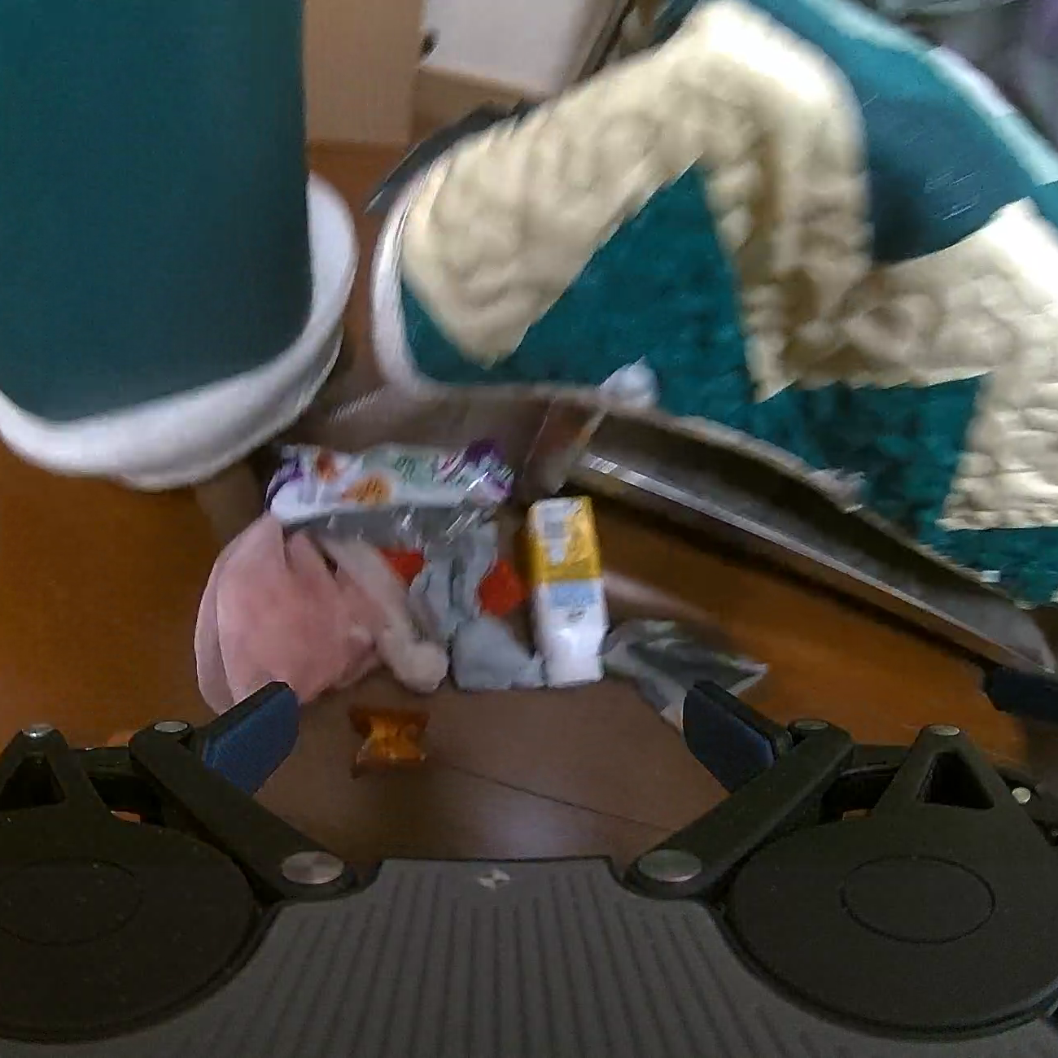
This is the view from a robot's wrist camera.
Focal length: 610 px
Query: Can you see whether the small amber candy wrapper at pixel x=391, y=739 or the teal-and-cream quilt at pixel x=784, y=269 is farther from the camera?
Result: the small amber candy wrapper
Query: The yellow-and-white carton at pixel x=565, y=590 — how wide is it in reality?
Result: 5 centimeters
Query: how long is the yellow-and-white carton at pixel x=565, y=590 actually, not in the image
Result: 14 centimeters
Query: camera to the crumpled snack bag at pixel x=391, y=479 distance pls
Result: 42 centimeters
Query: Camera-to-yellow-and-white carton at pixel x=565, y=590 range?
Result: 43 centimeters
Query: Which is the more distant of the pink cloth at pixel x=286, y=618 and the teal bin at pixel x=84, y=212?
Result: the pink cloth
